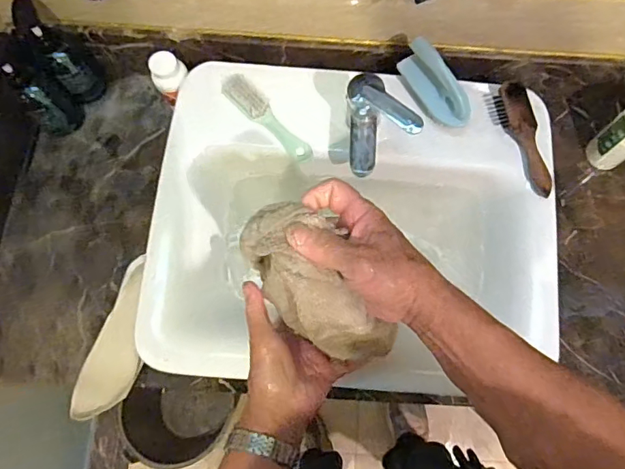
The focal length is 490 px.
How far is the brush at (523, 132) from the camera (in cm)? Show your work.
Opposite edges: (504, 82), (543, 197)
Physical span across the line of sight: about 16.7 cm
Span in pixels = sqrt((543 - 504)^2 + (197 - 82)^2) = 121 px
Distance from the camera = focal length * physical span / span in pixels = 490 * 16.7 / 121 = 67.6 cm
